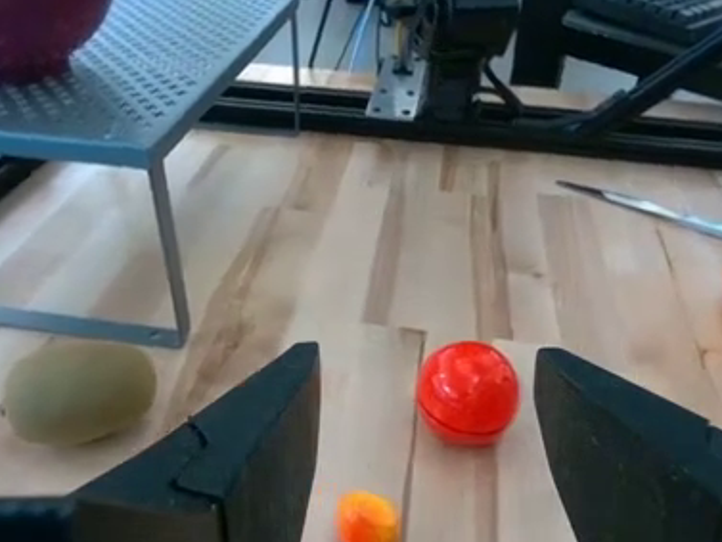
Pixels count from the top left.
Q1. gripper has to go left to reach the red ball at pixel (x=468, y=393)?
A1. No

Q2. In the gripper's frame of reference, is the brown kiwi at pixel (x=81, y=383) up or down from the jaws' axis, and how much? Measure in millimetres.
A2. 103 down

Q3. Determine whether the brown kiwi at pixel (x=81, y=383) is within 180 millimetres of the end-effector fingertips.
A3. No

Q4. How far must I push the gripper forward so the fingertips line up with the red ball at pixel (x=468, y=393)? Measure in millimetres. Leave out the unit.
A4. 176

